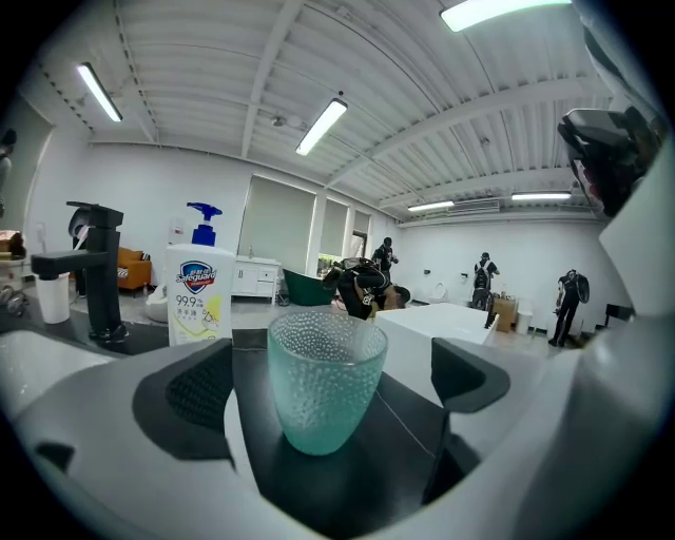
For this image, determine the depth of the spot at pixel [305, 201]. Use m. Digits only.
=> 3.48
what depth is the spot at pixel [412, 204] at
Use m. Digits only.
=> 3.99
Which is the more distant of the spot at pixel [195, 220] and the spot at pixel [427, 290]?
=> spot at pixel [427, 290]
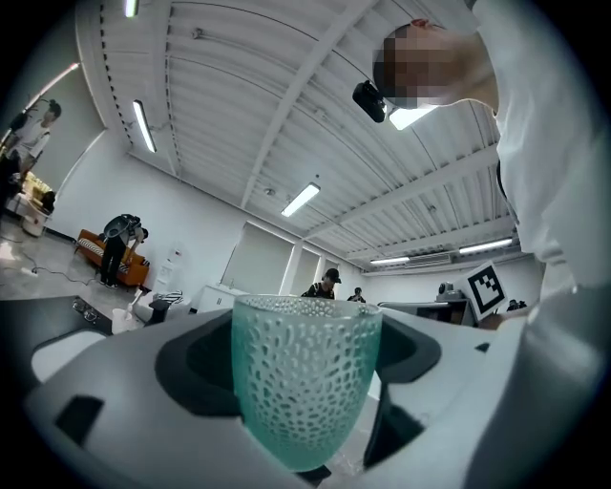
For this image, determine the depth of the spot at pixel [237, 273]. Use m. Digits only.
=> 3.22
what depth is the spot at pixel [305, 288] at
Use m. Digits only.
=> 4.07
Which is the more distant of the spot at pixel [403, 159] and the spot at pixel [289, 228]?
=> spot at pixel [289, 228]
